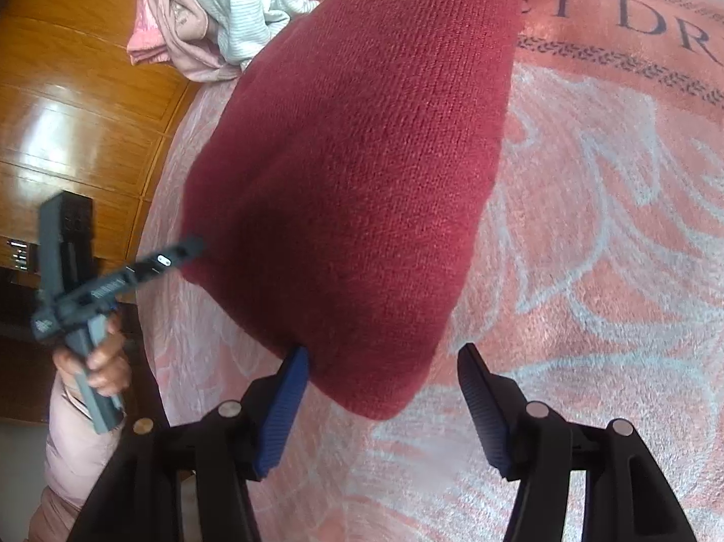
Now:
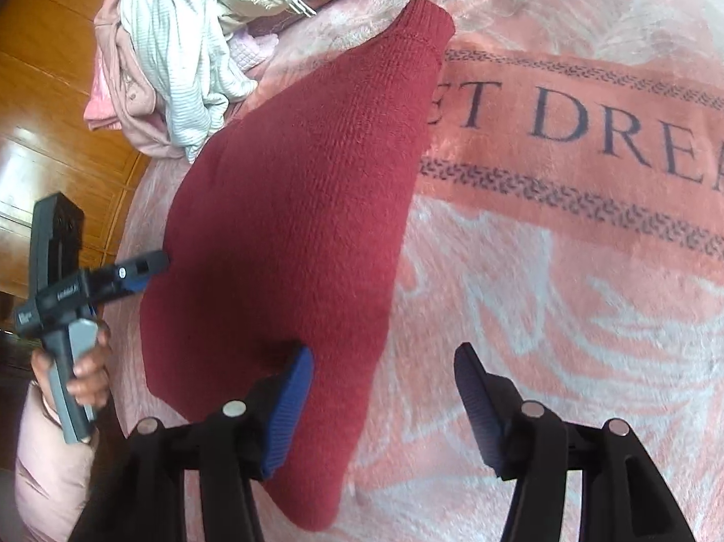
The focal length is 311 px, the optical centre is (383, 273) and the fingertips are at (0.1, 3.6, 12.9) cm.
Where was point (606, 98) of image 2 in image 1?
[677, 13]
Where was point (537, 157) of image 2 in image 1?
[628, 42]
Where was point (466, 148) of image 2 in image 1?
[560, 31]
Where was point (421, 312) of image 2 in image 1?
[534, 163]
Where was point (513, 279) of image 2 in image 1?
[625, 134]
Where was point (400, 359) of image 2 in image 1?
[513, 212]
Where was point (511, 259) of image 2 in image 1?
[620, 116]
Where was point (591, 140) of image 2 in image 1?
[671, 37]
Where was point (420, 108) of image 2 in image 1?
out of view
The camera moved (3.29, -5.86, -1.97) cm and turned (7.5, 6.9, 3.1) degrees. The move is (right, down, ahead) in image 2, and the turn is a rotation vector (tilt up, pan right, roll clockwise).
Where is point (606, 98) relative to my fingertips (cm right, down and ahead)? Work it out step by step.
In image 1: (677, 13)
Lens distortion: too large to triangulate
Estimated depth ≈ 12.7 cm
Right of the camera ≈ 13.4 cm
Down from the camera ≈ -10.5 cm
Offset = (right, down, depth) - fingertips = (13.4, -10.5, 12.7) - (0.1, 3.6, 12.9) = (13.3, -14.1, -0.2) cm
Between the fingers? no
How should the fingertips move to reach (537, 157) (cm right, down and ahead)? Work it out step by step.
In image 1: (628, 42)
Lens distortion: too large to triangulate
Estimated depth ≈ 14.2 cm
Right of the camera ≈ 8.2 cm
Down from the camera ≈ -6.2 cm
Offset = (right, down, depth) - fingertips = (8.2, -6.2, 14.2) - (0.1, 3.6, 12.9) = (8.1, -9.8, 1.3) cm
Between the fingers? no
